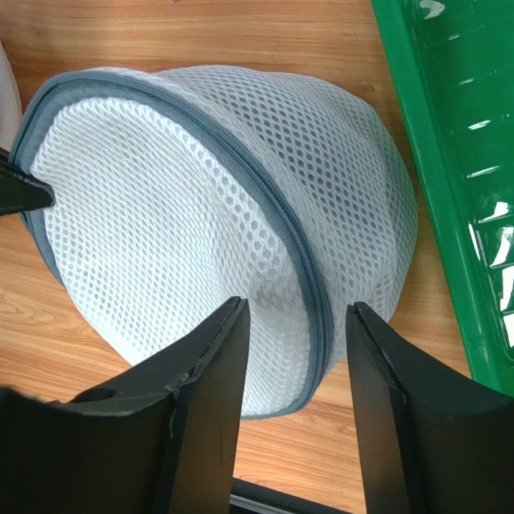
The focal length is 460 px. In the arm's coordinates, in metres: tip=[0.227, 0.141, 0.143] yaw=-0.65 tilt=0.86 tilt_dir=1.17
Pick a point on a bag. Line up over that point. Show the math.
Bag: at (221, 168)
Going straight down, the gripper lands at: (302, 304)
Error right in the image ≈ -0.024 m
Error up in the image ≈ 0.046 m
Image right, in the arm's axes = (cos(yaw), sin(yaw)) = (cos(-0.65), sin(-0.65)) = (0.796, -0.605)
Image up, in the arm's axes = (-sin(yaw), cos(yaw)) = (0.605, 0.796)
Move = error right × image right + error up × image up = -0.024 × (0.796, -0.605) + 0.046 × (0.605, 0.796) = (0.009, 0.051) m
Target = tip + move = (0.227, 0.141) + (0.009, 0.051) = (0.236, 0.192) m
Length of the move = √(0.009² + 0.051²) = 0.052 m
Lined up before the move (within 0.02 m)? 0.052 ≥ 0.02, so no
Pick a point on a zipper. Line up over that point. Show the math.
Zipper: at (78, 79)
Going straight down, the gripper lands at: (302, 304)
Error right in the image ≈ -0.076 m
Error up in the image ≈ 0.079 m
Image right, in the arm's axes = (cos(yaw), sin(yaw)) = (cos(-0.65), sin(-0.65)) = (0.796, -0.605)
Image up, in the arm's axes = (-sin(yaw), cos(yaw)) = (0.605, 0.796)
Move = error right × image right + error up × image up = -0.076 × (0.796, -0.605) + 0.079 × (0.605, 0.796) = (-0.013, 0.109) m
Target = tip + move = (0.227, 0.141) + (-0.013, 0.109) = (0.214, 0.250) m
Length of the move = √((-0.013)² + 0.109²) = 0.110 m
Lined up before the move (within 0.02 m)? 0.110 ≥ 0.02, so no
